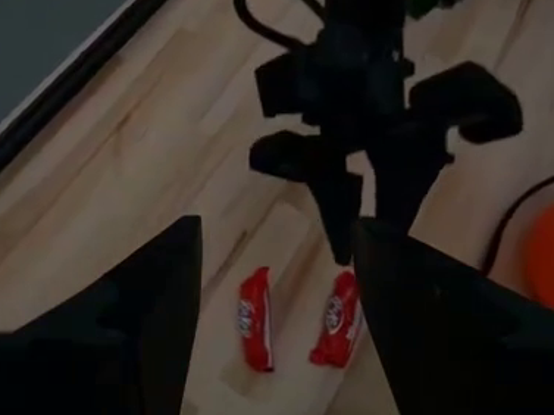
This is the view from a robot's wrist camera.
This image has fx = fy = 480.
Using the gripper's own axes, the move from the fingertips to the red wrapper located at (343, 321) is 8.6 centimetres right, 23.9 centimetres down and 27.0 centimetres forward.
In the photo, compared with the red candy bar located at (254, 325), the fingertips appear higher.
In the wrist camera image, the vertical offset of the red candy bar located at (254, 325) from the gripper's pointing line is 23.8 centimetres down.
